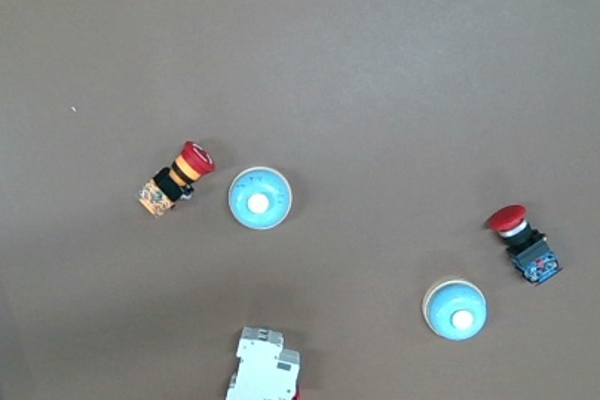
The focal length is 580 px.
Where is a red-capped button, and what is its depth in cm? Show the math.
Location: (505, 219)
Opposite edges: (492, 228), (525, 208)
Apparent size = √((525 - 492)² + (228 - 208)²) = 39 px
Real size ≈ 3.6 cm
Distance from the camera = focal length · real size / apparent size = 580 · 3.6 / 39 = 53.5 cm
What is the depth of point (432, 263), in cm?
59.9
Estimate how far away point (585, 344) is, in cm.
61.0
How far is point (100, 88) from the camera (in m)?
0.576
